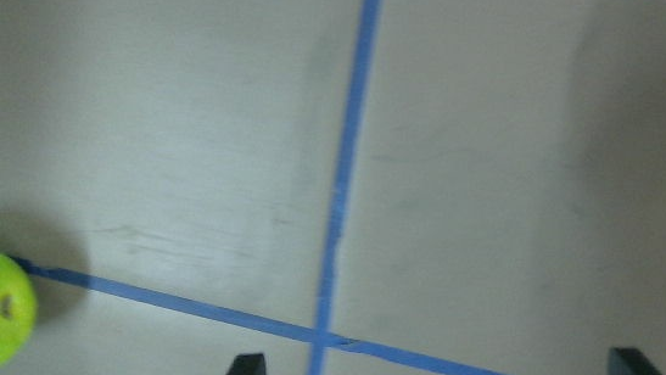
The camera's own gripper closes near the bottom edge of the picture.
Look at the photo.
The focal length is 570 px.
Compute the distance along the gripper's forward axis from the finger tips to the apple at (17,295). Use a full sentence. The apple at (17,295) lies ahead of the gripper tips, along the gripper axis, by 171 millimeters.
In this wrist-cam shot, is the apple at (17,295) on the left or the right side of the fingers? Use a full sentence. Compared with the jaws, the apple at (17,295) is off to the left.
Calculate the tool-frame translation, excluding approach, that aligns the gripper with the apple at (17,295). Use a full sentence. Aligning the claw with the apple at (17,295) in the gripper's own frame takes 235 millimeters to the left and 42 millimeters down.
